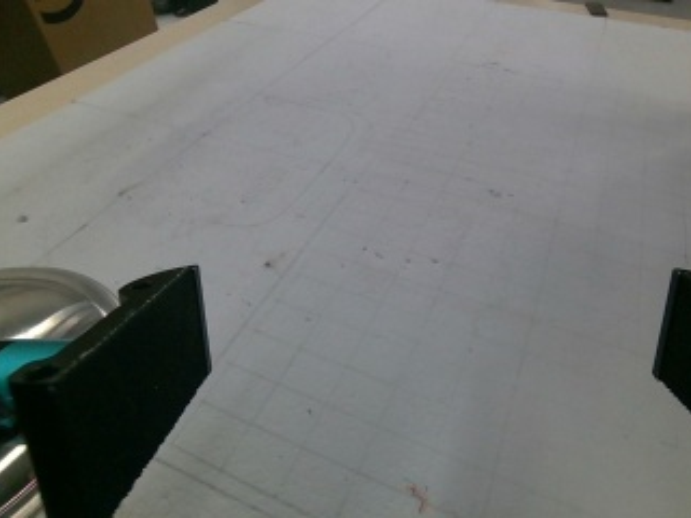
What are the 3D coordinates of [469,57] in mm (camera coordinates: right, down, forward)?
(121, -196, 446)

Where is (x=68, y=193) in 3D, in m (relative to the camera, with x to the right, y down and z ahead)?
(-0.172, -0.041, 0.306)

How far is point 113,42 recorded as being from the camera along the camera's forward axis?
1524 mm

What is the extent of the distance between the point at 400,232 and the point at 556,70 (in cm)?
27.8

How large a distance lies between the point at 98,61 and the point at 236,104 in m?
0.167

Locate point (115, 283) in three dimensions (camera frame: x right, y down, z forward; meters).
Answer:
(-0.116, 0.013, 0.249)

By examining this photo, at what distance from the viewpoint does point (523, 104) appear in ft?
1.233

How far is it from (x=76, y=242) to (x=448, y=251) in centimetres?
20.7

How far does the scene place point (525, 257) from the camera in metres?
0.251

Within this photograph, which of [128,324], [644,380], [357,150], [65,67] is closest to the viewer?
[128,324]

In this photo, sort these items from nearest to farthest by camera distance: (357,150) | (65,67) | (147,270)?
1. (147,270)
2. (357,150)
3. (65,67)

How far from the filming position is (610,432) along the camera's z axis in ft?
0.588

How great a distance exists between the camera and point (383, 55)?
45.0 cm

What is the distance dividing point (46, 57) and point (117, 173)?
1412mm

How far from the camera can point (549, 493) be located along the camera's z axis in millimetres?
165

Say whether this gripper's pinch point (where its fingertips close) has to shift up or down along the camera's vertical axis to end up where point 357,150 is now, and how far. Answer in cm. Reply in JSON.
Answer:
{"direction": "up", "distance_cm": 8.5}

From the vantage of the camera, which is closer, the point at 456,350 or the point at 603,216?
the point at 456,350

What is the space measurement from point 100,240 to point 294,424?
162 mm

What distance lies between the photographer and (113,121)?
0.369 meters

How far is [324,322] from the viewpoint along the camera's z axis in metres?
0.226

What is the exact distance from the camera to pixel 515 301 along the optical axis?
23.0 cm

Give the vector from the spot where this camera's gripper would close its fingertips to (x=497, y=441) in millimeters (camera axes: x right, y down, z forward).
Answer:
(41, 64, 68)

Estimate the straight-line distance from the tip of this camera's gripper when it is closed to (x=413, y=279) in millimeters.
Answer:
132

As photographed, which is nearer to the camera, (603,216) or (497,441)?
(497,441)

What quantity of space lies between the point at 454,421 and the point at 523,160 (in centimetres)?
20.5

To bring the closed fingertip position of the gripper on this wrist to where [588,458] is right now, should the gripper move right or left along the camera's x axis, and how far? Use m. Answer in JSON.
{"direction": "right", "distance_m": 0.075}

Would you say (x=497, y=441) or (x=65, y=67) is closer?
(x=497, y=441)
